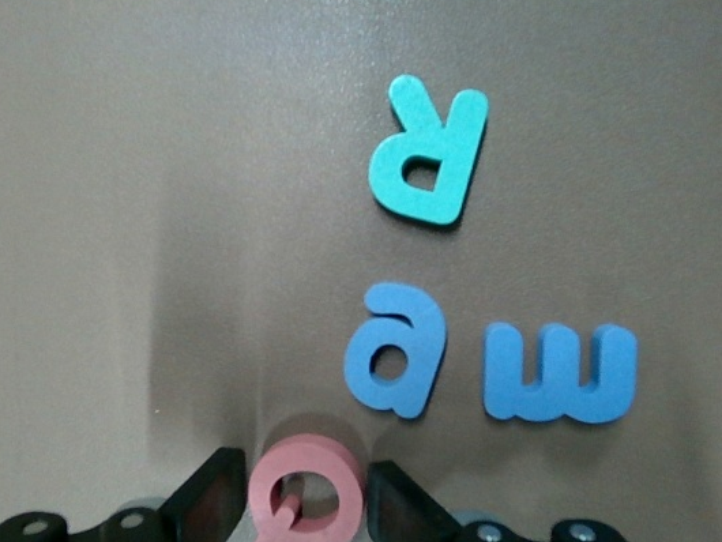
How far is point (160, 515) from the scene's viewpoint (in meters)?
0.111

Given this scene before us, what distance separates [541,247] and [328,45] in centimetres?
7.7

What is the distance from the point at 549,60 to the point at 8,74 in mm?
151

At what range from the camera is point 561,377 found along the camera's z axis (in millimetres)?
134

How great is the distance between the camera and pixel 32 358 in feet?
0.502

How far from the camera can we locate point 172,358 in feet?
0.489

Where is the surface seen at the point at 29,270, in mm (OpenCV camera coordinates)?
(-99, 0, 152)

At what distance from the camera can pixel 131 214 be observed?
14.9 cm

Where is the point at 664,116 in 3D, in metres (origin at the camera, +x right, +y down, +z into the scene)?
(0.075, -0.038, 0.135)

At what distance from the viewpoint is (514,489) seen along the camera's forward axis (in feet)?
0.464

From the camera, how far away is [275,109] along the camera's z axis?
144 mm

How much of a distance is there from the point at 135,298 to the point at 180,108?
0.055m

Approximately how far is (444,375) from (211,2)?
120 mm

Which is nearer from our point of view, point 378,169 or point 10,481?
point 378,169

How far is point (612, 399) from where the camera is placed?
0.133m

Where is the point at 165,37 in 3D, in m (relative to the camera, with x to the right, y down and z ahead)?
(-0.054, -0.065, 0.146)

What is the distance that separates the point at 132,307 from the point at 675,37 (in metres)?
0.159

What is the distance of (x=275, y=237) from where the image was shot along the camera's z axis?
5.71 inches

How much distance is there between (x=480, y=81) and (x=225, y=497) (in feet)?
0.420
